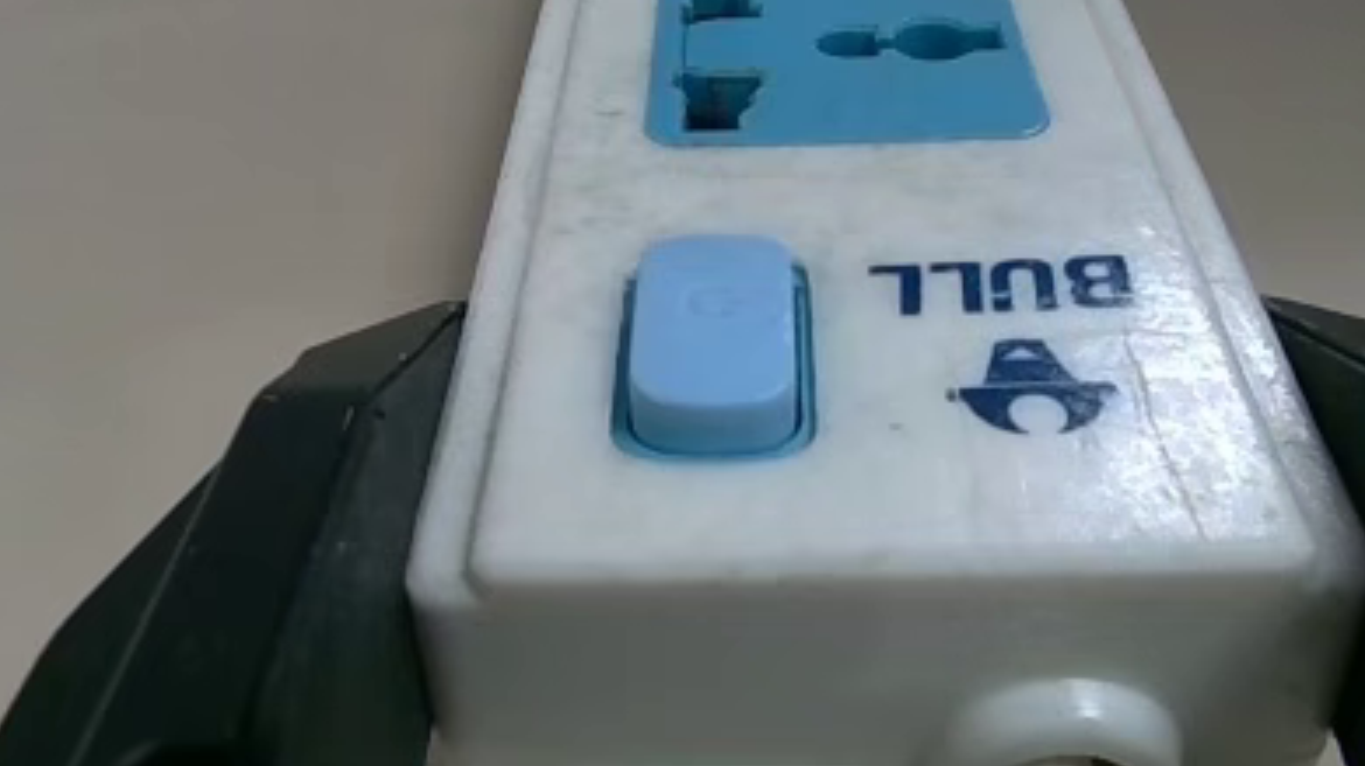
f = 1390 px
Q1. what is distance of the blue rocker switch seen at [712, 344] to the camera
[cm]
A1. around 9 centimeters

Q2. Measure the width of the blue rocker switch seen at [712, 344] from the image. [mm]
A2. around 12 millimeters

